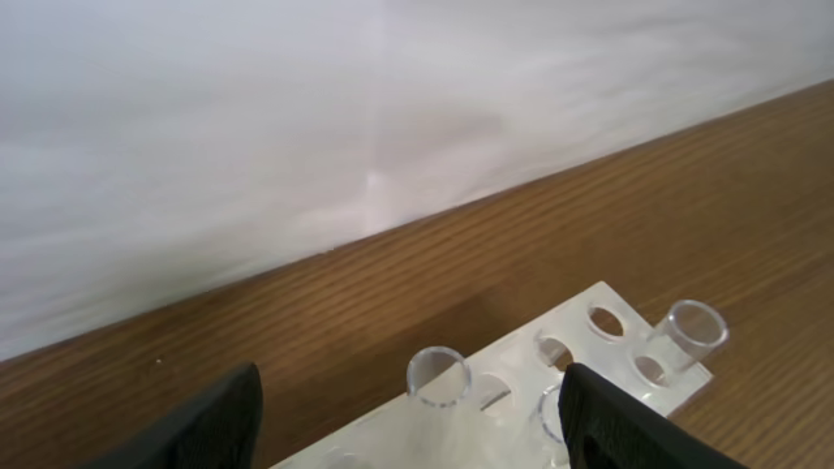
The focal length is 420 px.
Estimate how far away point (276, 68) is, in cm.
19.7
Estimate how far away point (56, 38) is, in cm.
15.0
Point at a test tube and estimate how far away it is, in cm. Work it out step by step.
Pixel: (691, 332)
Edges: (662, 320), (696, 363)
Size in the image = sqrt((696 - 662)^2 + (363 - 320)^2) = 55 px
Real size ≈ 1.7 cm
Depth = focal length * real size / size in the image = 420 * 1.7 / 55 = 13.0 cm
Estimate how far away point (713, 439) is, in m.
0.232
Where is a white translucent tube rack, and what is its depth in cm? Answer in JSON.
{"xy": [514, 370], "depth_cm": 15.1}
